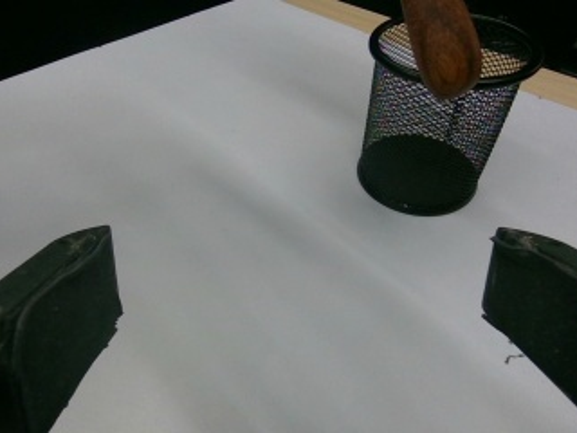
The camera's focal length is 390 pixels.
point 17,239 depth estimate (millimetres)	254
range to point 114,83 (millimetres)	391
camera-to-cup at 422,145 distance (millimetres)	230
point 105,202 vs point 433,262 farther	point 105,202
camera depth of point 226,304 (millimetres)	220
